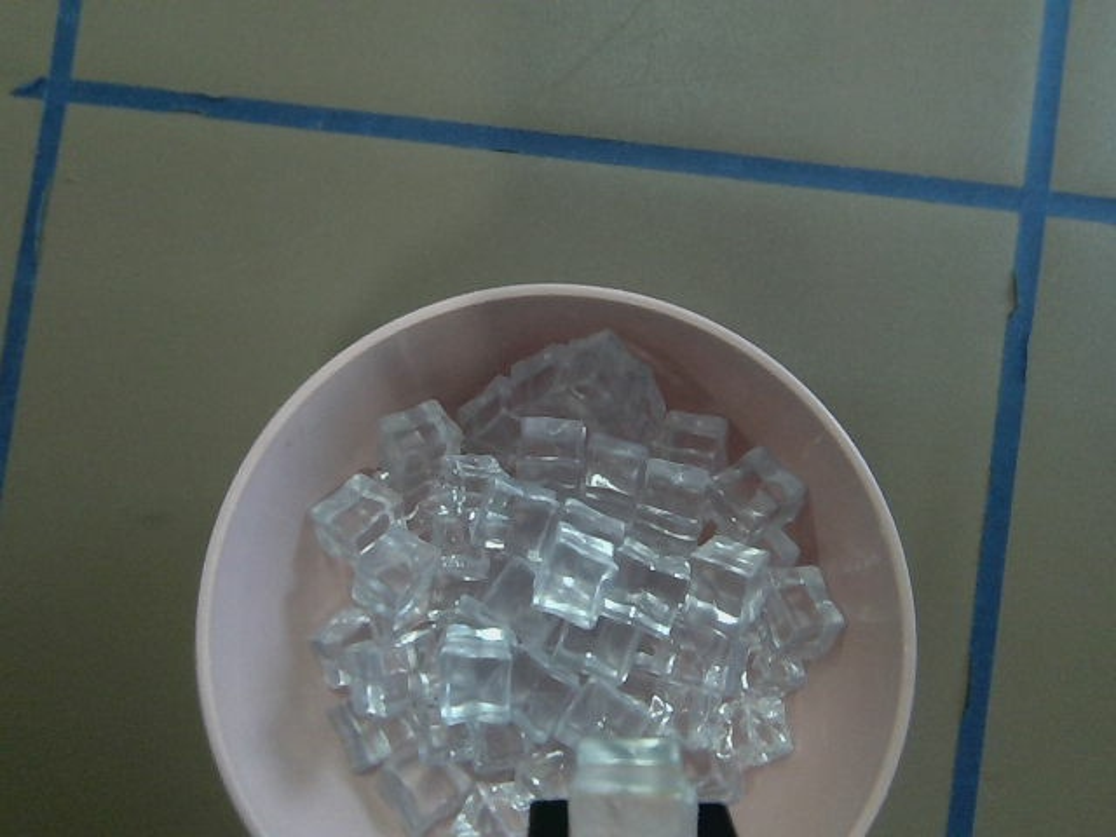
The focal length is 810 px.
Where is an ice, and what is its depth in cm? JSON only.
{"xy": [358, 513], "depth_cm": 27.9}
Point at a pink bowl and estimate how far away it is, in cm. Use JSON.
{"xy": [269, 588], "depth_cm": 26.1}
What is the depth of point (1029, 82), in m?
0.324
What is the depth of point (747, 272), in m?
0.326
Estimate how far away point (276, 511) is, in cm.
25.4
